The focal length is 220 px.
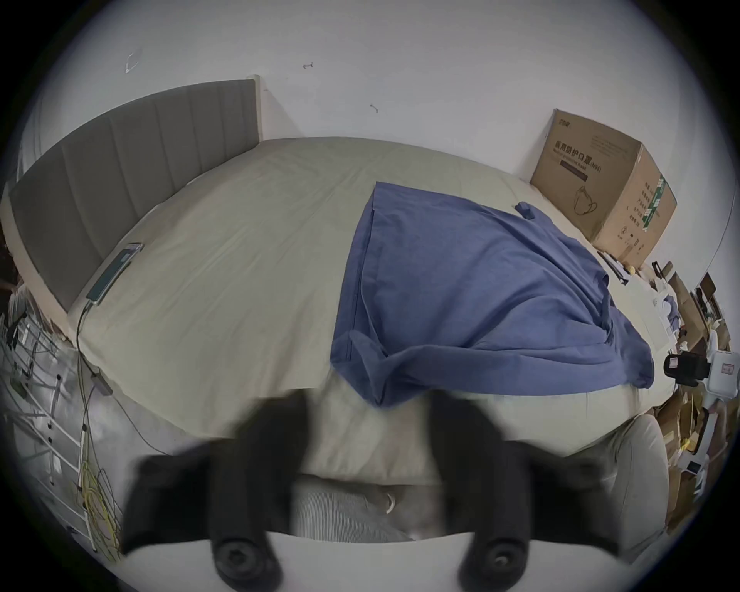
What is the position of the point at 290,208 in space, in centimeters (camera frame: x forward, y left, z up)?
(36.5, 14.6, 16.3)

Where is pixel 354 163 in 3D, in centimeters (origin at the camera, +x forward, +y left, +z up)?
(57.6, 4.7, 40.0)

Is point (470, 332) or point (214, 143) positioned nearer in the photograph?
point (470, 332)

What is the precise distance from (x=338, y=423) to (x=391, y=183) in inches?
19.88

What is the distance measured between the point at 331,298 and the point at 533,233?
47.8 cm

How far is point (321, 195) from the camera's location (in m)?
0.407

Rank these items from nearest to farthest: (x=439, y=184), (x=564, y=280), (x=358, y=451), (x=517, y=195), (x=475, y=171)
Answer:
(x=358, y=451) < (x=564, y=280) < (x=439, y=184) < (x=517, y=195) < (x=475, y=171)

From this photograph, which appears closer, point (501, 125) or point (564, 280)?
point (564, 280)

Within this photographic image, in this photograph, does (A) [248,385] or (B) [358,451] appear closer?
(B) [358,451]

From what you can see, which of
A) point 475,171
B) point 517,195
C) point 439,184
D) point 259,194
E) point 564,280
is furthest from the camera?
point 475,171

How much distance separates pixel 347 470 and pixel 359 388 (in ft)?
0.222

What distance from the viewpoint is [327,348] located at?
198mm

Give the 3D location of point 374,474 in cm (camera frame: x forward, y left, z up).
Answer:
(12.9, -0.3, -13.2)

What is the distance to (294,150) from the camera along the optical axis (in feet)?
2.185

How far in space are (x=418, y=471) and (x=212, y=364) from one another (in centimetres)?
20.4

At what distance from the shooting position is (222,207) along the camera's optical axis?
365mm

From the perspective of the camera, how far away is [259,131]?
0.810m

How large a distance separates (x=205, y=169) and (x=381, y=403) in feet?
2.939

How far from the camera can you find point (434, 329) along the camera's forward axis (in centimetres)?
21.8

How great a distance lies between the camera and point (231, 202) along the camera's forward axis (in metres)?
0.377

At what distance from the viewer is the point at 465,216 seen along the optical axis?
1.289 ft

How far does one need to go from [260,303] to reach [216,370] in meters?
0.087

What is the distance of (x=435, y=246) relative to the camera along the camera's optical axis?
1.044 ft
